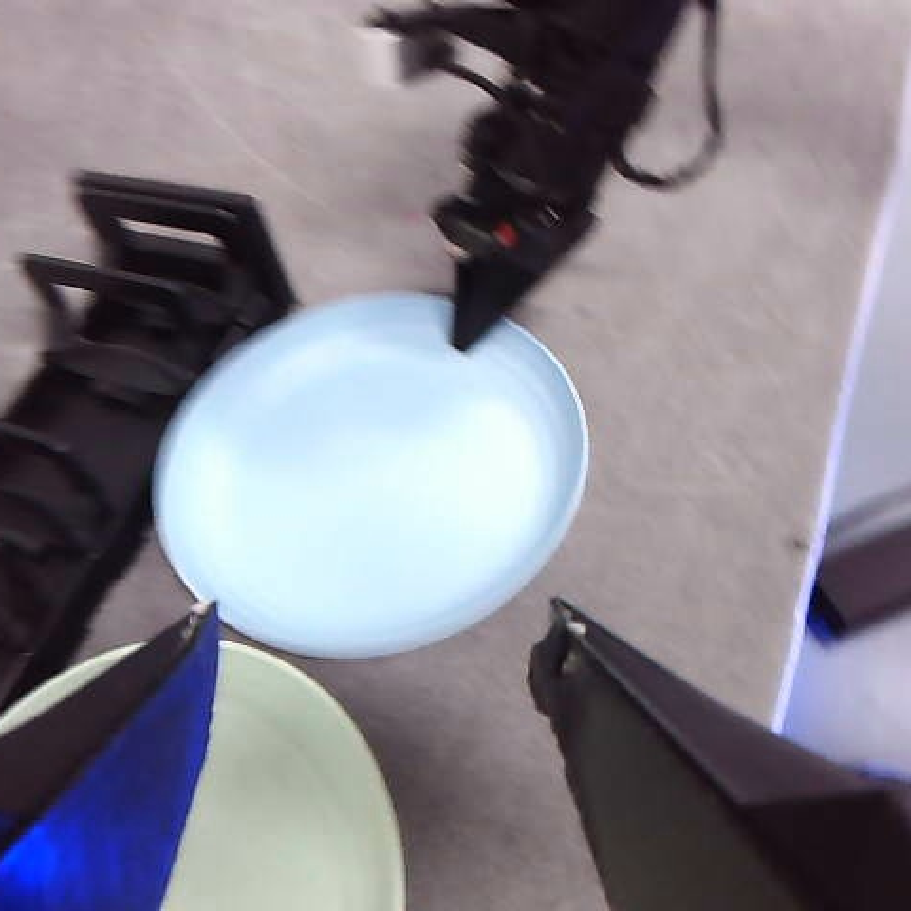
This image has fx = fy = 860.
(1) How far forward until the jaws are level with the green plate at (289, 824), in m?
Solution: 0.151 m.
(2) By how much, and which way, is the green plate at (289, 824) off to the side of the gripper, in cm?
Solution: Left 3.6 cm.
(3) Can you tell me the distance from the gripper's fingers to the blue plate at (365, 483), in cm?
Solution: 28.8 cm.
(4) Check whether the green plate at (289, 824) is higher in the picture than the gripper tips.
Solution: No.
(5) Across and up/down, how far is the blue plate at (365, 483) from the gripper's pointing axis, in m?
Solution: Left 0.009 m / down 0.088 m.
